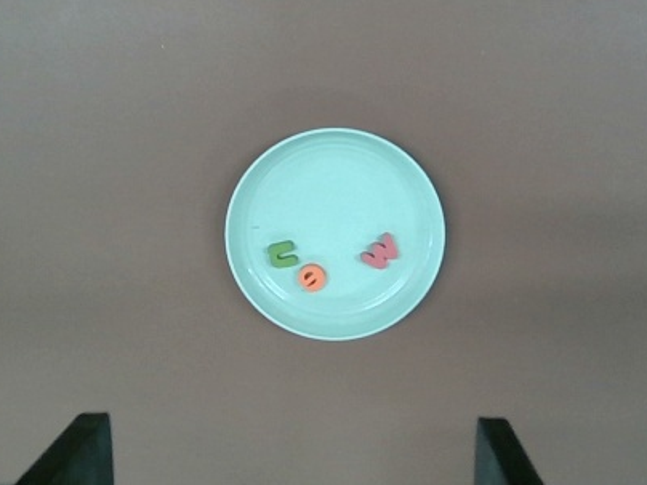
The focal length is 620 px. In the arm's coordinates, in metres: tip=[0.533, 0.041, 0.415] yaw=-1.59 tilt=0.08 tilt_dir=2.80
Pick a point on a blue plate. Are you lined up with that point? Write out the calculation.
Blue plate: at (327, 191)
Where the gripper would land: (334, 186)
Error right in the image ≈ -0.007 m
Error up in the image ≈ -0.005 m
Image right, in the arm's axes = (cos(yaw), sin(yaw)) = (cos(-1.59), sin(-1.59)) = (-0.019, -1.000)
Image up, in the arm's axes = (-sin(yaw), cos(yaw)) = (1.000, -0.019)
Move = error right * image right + error up * image up = -0.007 * (-0.019, -1.000) + (-0.005) * (1.000, -0.019) = (-0.005, 0.007) m
Goal = tip + move = (0.533, 0.041) + (-0.005, 0.007) = (0.528, 0.048) m
Length of the move = sqrt((-0.005)^2 + 0.007^2) = 0.009 m
Lined up (within 0.02 m)? 0.009 < 0.02, so yes
